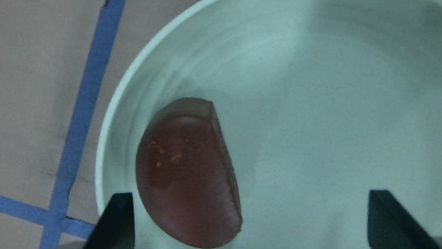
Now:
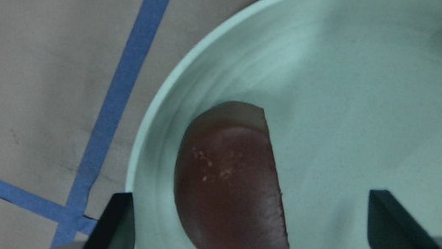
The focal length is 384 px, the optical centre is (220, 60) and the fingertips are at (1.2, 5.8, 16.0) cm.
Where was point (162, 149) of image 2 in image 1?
[126, 147]
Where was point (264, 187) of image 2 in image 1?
[212, 167]
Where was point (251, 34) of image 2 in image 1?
[194, 35]
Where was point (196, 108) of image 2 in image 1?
[153, 106]
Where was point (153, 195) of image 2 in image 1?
[123, 188]
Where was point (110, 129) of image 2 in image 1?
[82, 135]
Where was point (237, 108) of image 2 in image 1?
[187, 102]
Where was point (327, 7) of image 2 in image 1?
[261, 5]
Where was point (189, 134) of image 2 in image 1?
[145, 129]
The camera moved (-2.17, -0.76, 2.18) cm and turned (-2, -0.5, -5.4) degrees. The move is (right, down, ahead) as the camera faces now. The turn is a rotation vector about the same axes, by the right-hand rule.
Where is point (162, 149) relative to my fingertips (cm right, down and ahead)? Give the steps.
Match in image 1: (126, 147)
Lens distortion: small
Without the rotation = (126, 147) rotated by (2, 0.5, 5.4) degrees = (123, 124)
Shift in x = 123 − 162 = -39 px
Pixels from centre = 123 − 220 = -97 px
Depth = (focal length × move right − pixels from centre × move ahead) / shift = (384 × (-2.17) − (-97) × 2.18) / (-39) = (-833.28 − (-211.46)) / (-39) = -621.82 / (-39) = 15.9 cm
Right of the camera = (x − centre x) × depth / focal length = (162 − 220) × 15.9 / 384 = -2.4 cm
Down from the camera = (y − centre y) × depth / focal length = (149 − 60) × 15.9 / 384 = 3.7 cm
From the fingertips = (right, down, depth) − fingertips = (-2.4, 3.7, 15.9) − (1.2, 5.8, 16.0) = (-3.6, -2.1, -0.1) cm
Is that point where the fingertips would close? no
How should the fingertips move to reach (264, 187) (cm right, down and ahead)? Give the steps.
Match in image 1: (212, 167)
Lens distortion: small
Without the rotation = (212, 167) rotated by (2, 0.5, 5.4) degrees = (206, 152)
Shift in x = 206 − 264 = -58 px
Pixels from centre = 206 − 220 = -14 px
Depth = (focal length × move right − pixels from centre × move ahead) / shift = (384 × (-2.17) − (-14) × 2.18) / (-58) = (-833.28 − (-30.52)) / (-58) = -802.76 / (-58) = 13.8 cm
Right of the camera = (x − centre x) × depth / focal length = (264 − 220) × 13.8 / 384 = 1.6 cm
Down from the camera = (y − centre y) × depth / focal length = (187 − 60) × 13.8 / 384 = 4.6 cm
From the fingertips = (right, down, depth) − fingertips = (1.6, 4.6, 13.8) − (1.2, 5.8, 16.0) = (0.4, -1.2, -2.2) cm
Is that point where the fingertips would close? maybe
